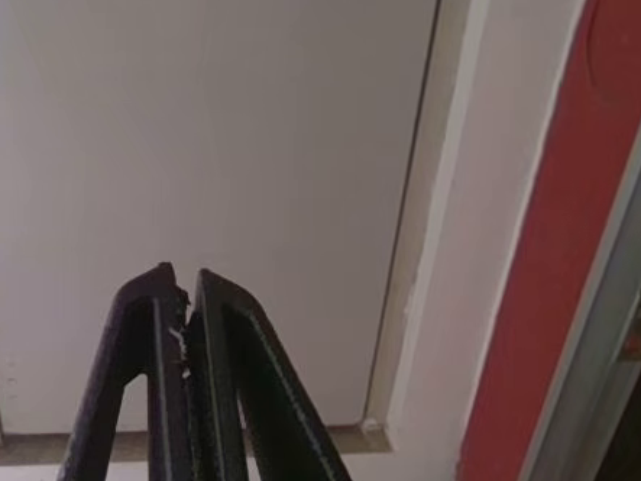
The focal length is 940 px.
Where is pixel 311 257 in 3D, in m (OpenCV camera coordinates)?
(-0.014, 0.020, 1.144)

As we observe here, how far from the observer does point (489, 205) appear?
1094mm

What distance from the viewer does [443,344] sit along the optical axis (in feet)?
3.962

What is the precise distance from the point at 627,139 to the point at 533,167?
181 millimetres

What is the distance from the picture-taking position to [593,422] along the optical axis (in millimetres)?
1047

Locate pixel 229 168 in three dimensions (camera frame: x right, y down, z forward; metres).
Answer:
(-0.102, -0.079, 1.050)

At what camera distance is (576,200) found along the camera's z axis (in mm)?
984

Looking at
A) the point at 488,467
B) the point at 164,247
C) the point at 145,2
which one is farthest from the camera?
the point at 488,467

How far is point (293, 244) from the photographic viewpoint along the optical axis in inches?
44.37

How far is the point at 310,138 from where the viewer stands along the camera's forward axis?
104.7 cm

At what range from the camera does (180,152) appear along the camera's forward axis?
40.51 inches

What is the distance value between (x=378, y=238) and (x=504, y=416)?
0.256 meters

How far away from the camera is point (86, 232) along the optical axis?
1064 millimetres

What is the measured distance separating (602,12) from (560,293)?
10.48 inches

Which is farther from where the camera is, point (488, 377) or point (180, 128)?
point (488, 377)

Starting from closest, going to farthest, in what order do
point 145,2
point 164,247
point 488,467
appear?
point 145,2
point 164,247
point 488,467

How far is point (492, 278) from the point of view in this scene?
1152mm

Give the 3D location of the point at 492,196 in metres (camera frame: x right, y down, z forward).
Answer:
(0.177, -0.045, 1.089)

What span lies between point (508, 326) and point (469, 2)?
37.2cm

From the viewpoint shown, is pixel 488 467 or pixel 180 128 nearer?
pixel 180 128

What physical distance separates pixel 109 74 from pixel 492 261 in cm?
48.2

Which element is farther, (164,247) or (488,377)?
(488,377)

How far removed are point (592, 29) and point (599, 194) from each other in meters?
0.151
